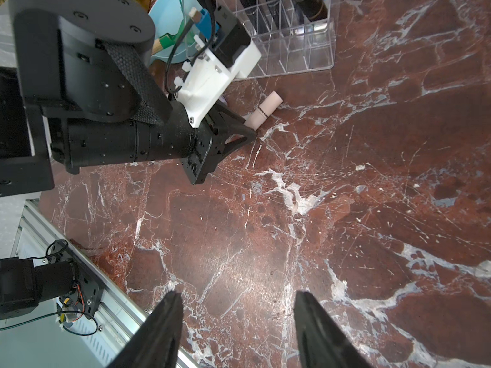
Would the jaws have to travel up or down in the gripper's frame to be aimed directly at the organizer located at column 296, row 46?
up
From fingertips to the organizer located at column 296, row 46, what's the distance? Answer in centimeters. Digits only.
29.9
